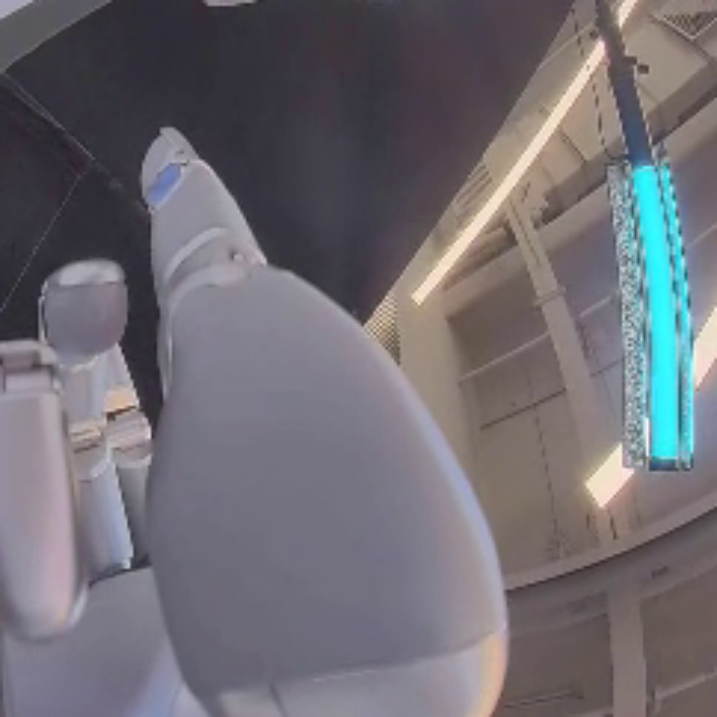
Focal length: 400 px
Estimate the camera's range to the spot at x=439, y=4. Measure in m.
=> 1.033
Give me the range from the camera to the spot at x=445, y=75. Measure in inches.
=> 45.6
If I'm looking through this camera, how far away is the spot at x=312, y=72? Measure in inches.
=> 39.3
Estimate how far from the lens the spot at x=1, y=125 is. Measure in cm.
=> 47.7
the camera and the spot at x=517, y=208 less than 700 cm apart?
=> Yes
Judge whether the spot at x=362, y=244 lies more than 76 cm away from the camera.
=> Yes
